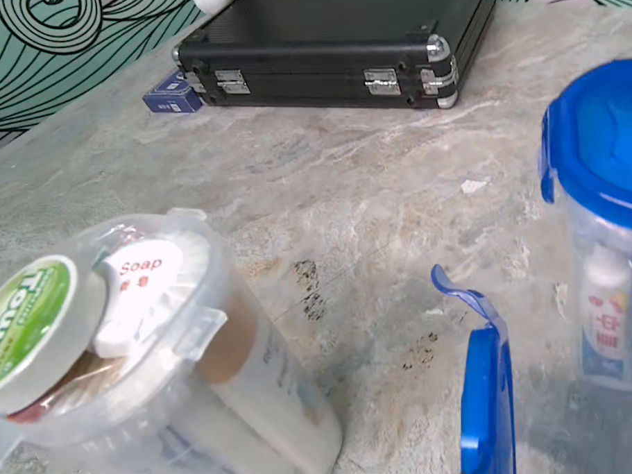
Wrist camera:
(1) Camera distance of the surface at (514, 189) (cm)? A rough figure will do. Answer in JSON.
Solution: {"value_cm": 34}
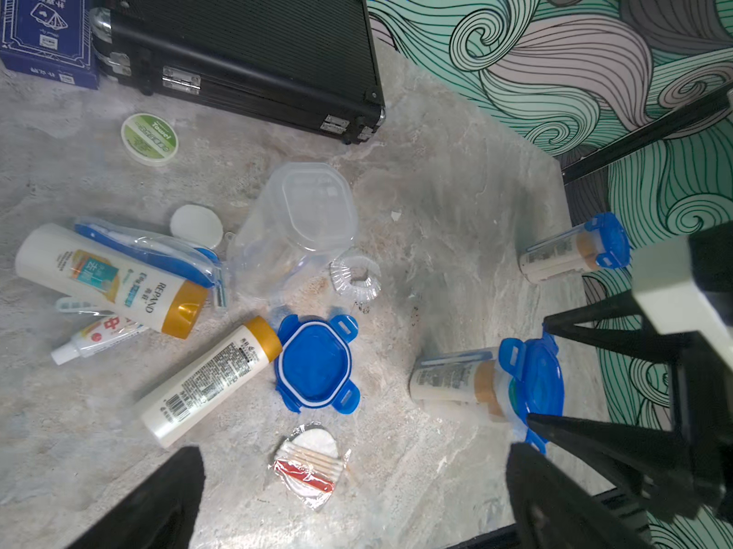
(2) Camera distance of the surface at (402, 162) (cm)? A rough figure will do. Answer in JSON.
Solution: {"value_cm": 49}
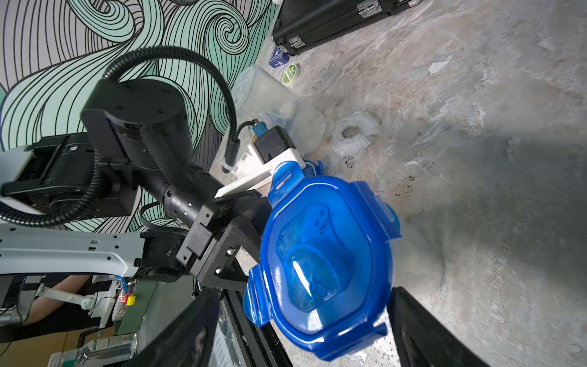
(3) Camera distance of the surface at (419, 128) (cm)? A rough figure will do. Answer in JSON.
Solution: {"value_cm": 25}
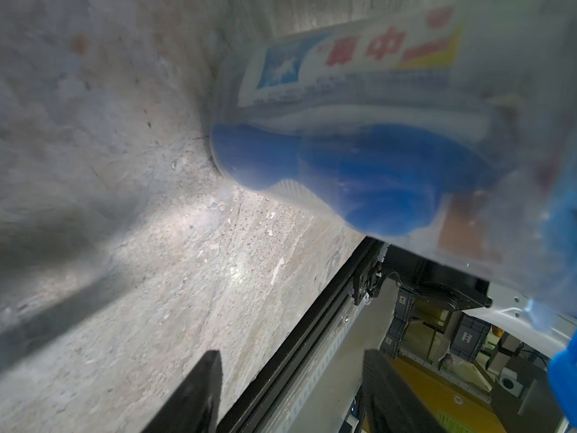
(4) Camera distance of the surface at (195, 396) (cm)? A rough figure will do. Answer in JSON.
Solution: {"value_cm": 7}
